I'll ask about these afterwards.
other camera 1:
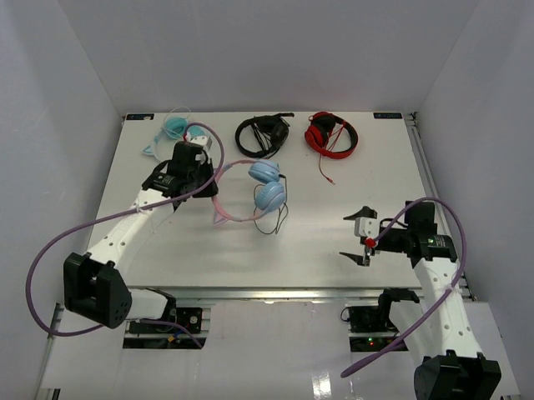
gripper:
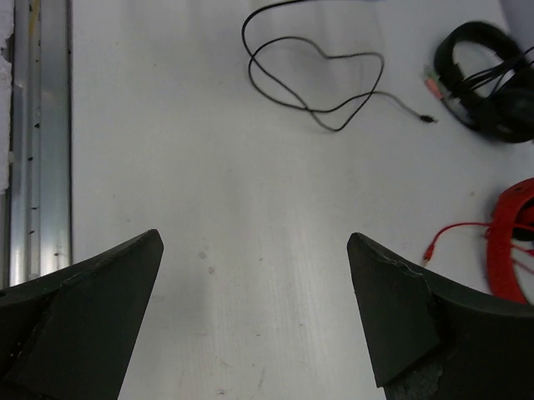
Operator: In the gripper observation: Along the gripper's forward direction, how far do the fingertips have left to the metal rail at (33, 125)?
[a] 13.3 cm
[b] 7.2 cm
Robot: a
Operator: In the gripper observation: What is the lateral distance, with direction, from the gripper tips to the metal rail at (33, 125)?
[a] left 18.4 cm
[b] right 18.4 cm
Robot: a
